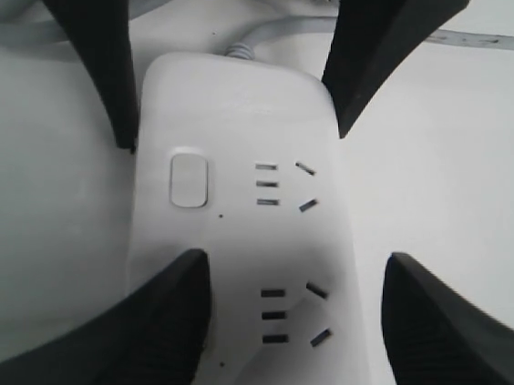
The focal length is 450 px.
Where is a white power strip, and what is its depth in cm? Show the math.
Location: (238, 178)
Edge pixels: (130, 254), (348, 226)
Size in the image = √((348 − 130)² + (254 − 226)²) = 220 px
Actual size ≈ 6.2 cm
Distance = focal length × actual size ÷ size in the image = 450 × 6.2 ÷ 220 = 12.7 cm
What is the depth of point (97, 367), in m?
0.062
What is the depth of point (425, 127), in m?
0.201
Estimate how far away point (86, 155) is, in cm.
15.0
